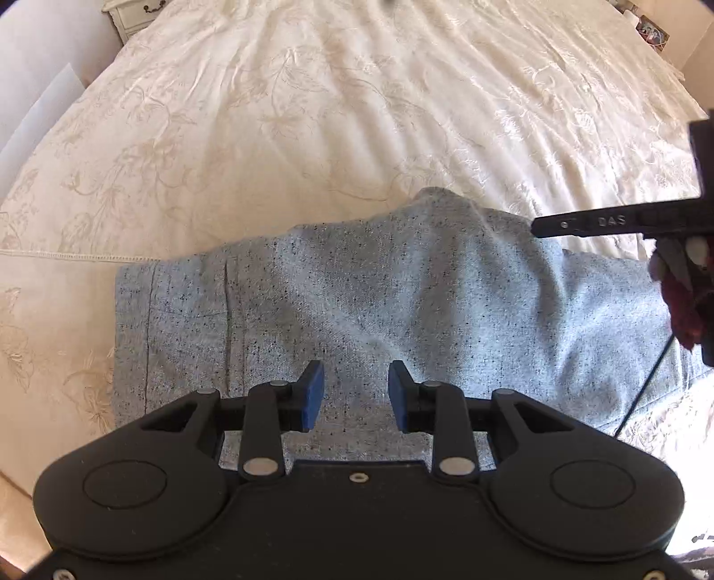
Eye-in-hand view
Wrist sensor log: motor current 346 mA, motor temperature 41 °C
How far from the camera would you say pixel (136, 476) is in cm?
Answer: 4.8 centimetres
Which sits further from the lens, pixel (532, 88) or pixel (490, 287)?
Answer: pixel (532, 88)
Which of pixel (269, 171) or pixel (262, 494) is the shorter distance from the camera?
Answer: pixel (262, 494)
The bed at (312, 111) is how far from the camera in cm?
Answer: 36.2 centimetres
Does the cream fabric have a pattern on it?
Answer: Yes, it has a floral pattern.
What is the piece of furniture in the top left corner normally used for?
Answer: It looks like a drawer unit, which is normally used for storing things.
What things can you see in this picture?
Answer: Grey cloth, patterned cream bedding, black grippers, a gloved hand, part of a drawer unit
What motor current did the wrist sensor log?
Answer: The logged motor current was 346 mA.
